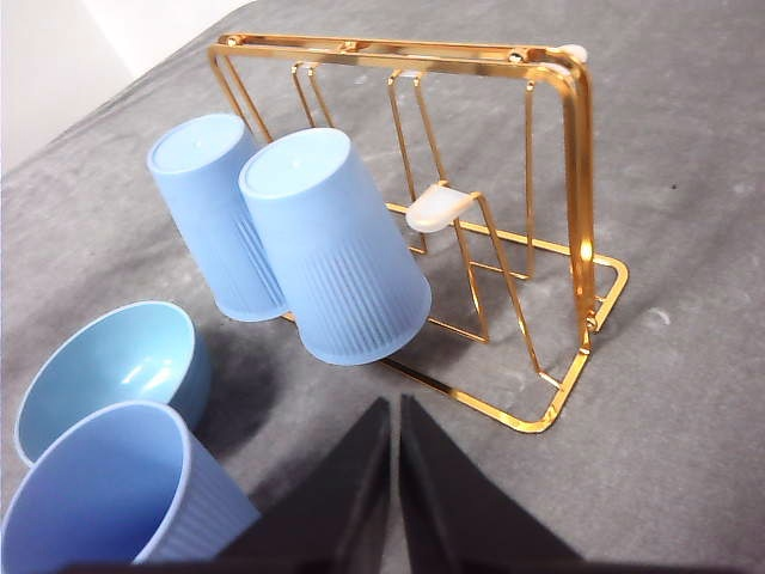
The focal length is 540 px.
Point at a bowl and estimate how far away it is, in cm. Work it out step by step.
Location: (141, 352)
Endpoints: (24, 398), (207, 355)
Size in pixels = √((207 − 24)² + (398 − 355)²) = 188 px
Actual size ≈ 11.8 cm
Distance from the camera = focal length × actual size ÷ size in pixels = 540 × 11.8 ÷ 188 = 33.9 cm
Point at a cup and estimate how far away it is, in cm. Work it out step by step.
Location: (354, 286)
Endpoints: (278, 140), (386, 356)
Size in pixels = √((386 − 278)² + (356 − 140)²) = 241 px
Actual size ≈ 12.6 cm
Distance from the camera = focal length × actual size ÷ size in pixels = 540 × 12.6 ÷ 241 = 28.2 cm
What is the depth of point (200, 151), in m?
0.288
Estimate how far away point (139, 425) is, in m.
0.246
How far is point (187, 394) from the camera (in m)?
0.309
